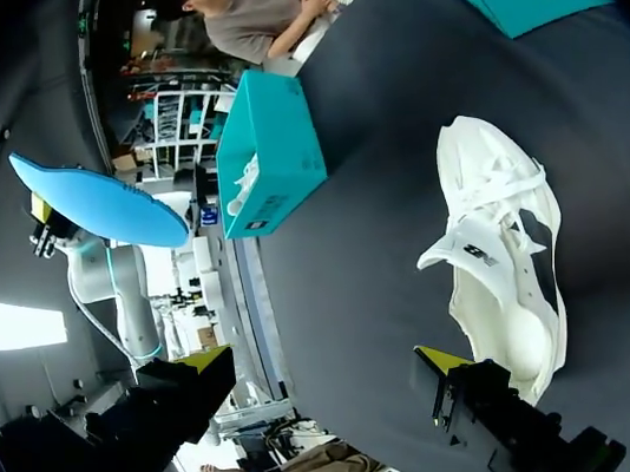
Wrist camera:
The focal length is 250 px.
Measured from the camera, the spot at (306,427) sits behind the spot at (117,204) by 163 centimeters.
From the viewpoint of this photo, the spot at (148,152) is 369 centimeters away.
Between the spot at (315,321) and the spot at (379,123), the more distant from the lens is the spot at (315,321).
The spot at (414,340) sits 32 centimeters from the camera.
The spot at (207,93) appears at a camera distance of 271 centimeters.
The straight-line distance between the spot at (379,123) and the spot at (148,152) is 486 centimeters.
